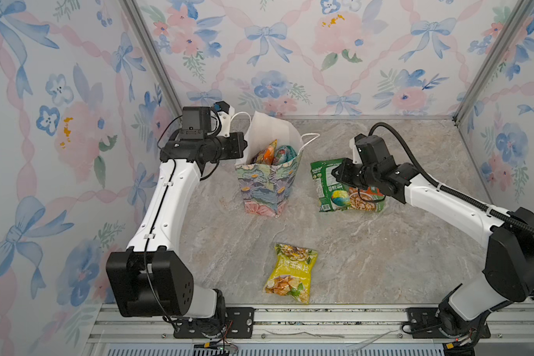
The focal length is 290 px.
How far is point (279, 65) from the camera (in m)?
1.076
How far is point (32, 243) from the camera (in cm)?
57.1
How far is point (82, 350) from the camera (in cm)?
72.0
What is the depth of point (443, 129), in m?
1.204
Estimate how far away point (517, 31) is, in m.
0.927
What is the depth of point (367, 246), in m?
0.891
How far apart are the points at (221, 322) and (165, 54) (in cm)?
87.2
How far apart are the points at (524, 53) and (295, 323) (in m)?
1.053
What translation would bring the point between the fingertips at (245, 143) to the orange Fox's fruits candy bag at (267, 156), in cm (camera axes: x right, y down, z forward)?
5.3, 3.8, 6.3
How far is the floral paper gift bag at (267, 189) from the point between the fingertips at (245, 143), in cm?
14.9
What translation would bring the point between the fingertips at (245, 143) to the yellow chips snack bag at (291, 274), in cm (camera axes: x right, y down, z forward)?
13.0, 36.3, -2.2
